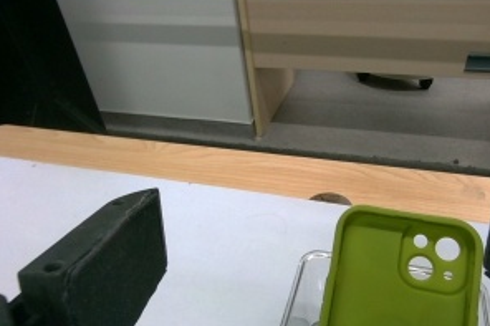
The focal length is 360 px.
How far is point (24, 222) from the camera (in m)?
0.350
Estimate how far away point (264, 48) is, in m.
1.384
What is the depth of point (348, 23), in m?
1.235
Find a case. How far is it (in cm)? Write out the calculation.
Pixel: (391, 313)
Opposite edges: (325, 290), (478, 309)
Span in the image = √((478 - 325)² + (309 - 290)²) = 154 px
Physical span ≈ 7.5 cm
Distance from the camera = focal length · physical span / span in the image = 360 · 7.5 / 154 = 17.5 cm
